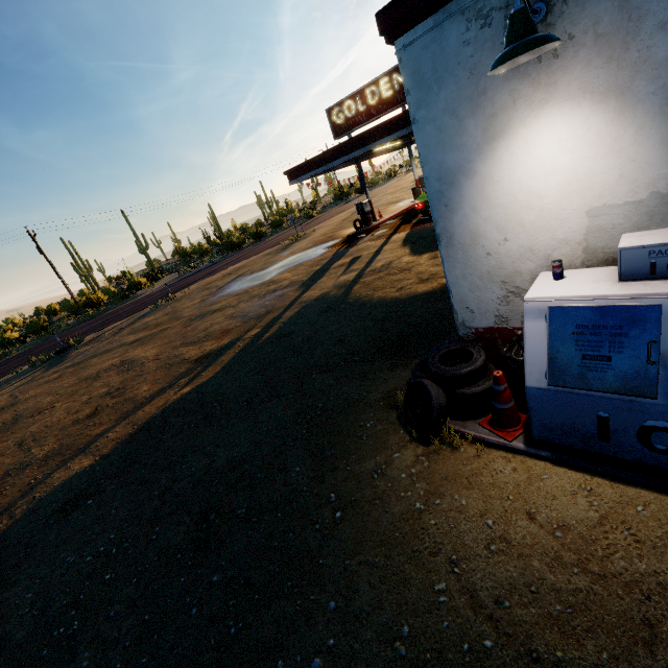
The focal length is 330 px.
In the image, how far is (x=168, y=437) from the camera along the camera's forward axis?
6711mm

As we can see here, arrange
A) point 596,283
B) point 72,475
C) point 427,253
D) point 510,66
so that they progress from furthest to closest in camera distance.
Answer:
1. point 427,253
2. point 72,475
3. point 596,283
4. point 510,66

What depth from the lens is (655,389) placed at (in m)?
2.53

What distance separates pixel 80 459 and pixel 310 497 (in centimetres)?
597

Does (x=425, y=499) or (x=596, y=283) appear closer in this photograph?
(x=596, y=283)

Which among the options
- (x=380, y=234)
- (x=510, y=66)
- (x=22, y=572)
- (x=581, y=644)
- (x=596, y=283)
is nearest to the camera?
(x=581, y=644)

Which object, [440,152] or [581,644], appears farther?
[440,152]

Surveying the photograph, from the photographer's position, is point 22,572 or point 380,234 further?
point 380,234

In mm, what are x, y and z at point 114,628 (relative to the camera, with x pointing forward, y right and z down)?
(3510, -2309, 3098)

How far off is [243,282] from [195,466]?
14.9 metres

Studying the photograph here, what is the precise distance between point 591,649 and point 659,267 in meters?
2.70

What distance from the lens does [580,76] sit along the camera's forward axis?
2586 millimetres

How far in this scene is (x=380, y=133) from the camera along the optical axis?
15000 millimetres

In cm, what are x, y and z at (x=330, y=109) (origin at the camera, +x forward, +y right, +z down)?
(1812, -20, -1221)

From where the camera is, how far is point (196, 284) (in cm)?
2442

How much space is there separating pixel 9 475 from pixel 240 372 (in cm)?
568

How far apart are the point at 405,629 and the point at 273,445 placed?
10.0 feet

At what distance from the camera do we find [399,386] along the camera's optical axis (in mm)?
5301

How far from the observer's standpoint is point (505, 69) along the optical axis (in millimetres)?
2572

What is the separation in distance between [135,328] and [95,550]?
51.1 ft

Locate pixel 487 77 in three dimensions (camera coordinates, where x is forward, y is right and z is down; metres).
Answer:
(2.95, 1.36, -2.26)

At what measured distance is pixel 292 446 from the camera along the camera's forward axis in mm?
5047

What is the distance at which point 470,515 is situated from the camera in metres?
3.13
